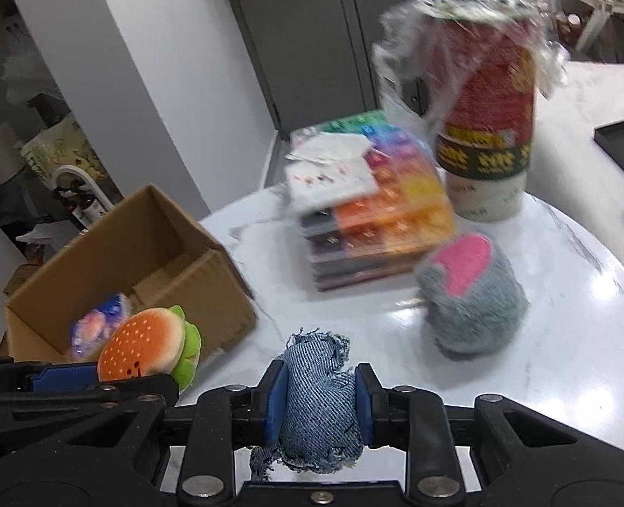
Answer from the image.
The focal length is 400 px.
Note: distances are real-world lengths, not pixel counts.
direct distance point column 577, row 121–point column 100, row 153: 129.7 cm.
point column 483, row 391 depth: 25.7 cm.
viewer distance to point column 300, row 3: 149.0 cm.
